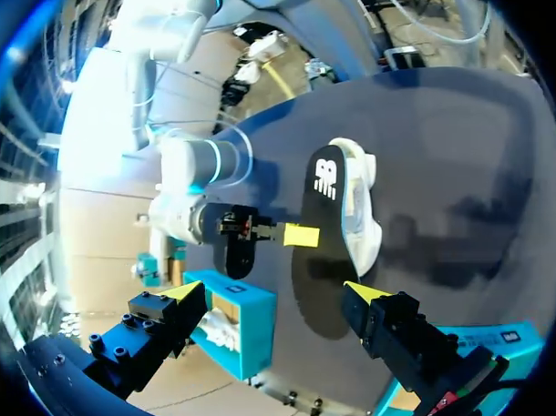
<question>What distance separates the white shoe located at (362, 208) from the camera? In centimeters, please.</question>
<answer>Looks like 32.9 cm.</answer>
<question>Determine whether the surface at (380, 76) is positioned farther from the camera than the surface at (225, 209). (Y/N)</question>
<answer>Y.</answer>
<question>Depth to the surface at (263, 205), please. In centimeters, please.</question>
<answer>I'd estimate 61.5 cm.</answer>
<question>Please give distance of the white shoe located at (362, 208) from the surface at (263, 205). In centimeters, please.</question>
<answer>I get 34.9 cm.</answer>
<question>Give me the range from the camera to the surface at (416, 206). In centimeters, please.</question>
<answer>It's about 33.3 cm away.</answer>
